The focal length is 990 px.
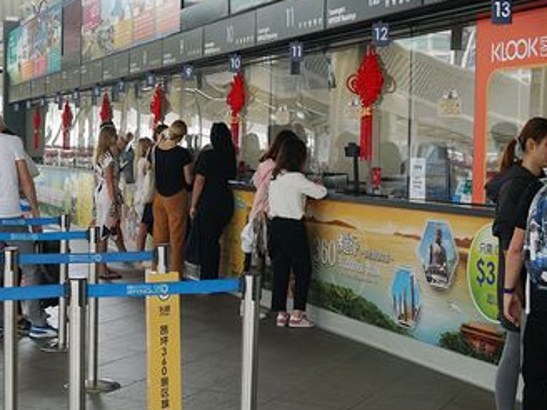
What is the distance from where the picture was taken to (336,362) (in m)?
6.67

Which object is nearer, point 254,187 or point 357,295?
point 357,295

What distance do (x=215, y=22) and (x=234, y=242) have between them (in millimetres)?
2241

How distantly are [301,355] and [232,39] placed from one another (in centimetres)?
377

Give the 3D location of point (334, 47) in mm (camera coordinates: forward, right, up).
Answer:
(8497, 522, 1359)

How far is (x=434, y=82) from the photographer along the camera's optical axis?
7275 millimetres

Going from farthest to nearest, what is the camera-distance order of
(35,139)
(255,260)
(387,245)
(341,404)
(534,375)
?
(35,139)
(255,260)
(387,245)
(341,404)
(534,375)

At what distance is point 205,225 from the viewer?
30.5ft

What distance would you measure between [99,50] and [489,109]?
29.3 feet

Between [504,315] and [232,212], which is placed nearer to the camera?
[504,315]

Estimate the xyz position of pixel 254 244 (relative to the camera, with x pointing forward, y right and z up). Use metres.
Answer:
(8.20, -0.16, -0.32)

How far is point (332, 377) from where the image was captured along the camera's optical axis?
6.25 metres

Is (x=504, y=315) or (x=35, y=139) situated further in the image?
(x=35, y=139)

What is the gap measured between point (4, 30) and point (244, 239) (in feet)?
47.7

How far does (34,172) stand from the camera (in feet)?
25.1

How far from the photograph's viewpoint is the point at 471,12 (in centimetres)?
662

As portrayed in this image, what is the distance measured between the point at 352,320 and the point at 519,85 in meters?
2.23

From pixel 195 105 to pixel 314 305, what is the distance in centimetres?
438

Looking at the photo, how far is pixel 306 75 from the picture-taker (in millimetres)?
9176

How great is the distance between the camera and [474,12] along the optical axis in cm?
659

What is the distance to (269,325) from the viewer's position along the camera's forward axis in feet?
26.1

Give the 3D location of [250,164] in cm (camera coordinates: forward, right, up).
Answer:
(1034, -24, 43)

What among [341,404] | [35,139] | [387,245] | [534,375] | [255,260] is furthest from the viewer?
[35,139]
